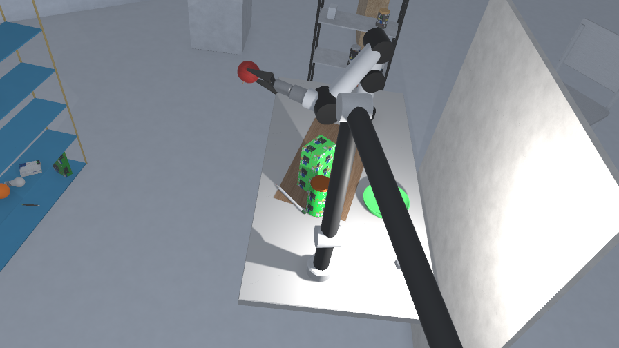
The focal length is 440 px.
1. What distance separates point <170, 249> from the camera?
~7.1 ft
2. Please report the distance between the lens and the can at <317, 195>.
~4.2 ft
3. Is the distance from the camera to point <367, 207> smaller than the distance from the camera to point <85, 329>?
yep
